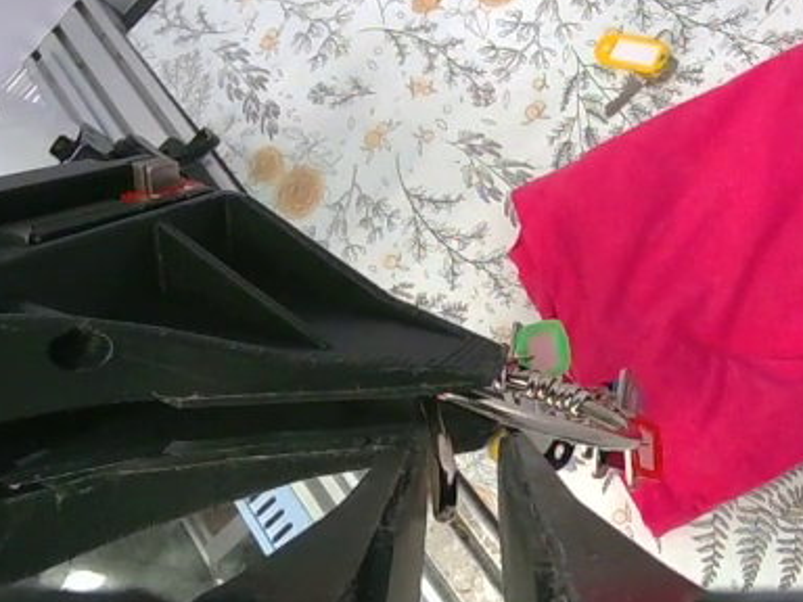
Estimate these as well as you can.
**If this image were spun half a turn, would the gripper appear right of the yellow-tagged key at 630,53? Return JSON.**
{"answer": "yes"}

**Turning the picture 90 degrees anticlockwise into portrait, which half would hold the yellow-tagged key at 630,53, the bottom or top? Return JSON.**
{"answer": "top"}

